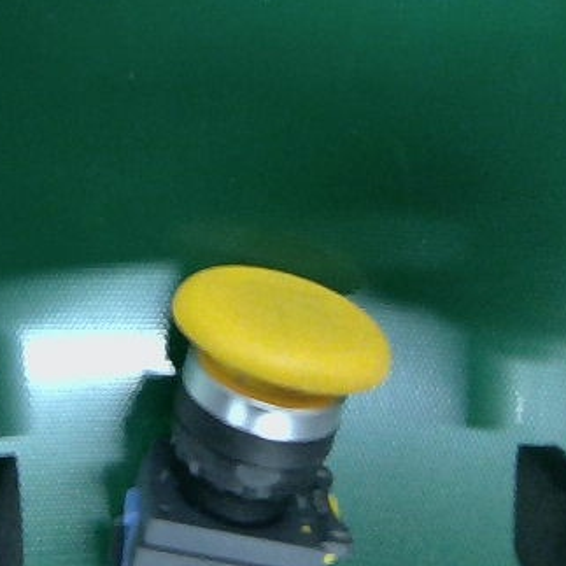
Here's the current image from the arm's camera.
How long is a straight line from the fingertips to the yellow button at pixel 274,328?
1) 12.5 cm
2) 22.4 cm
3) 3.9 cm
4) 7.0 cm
3) 3.9 cm
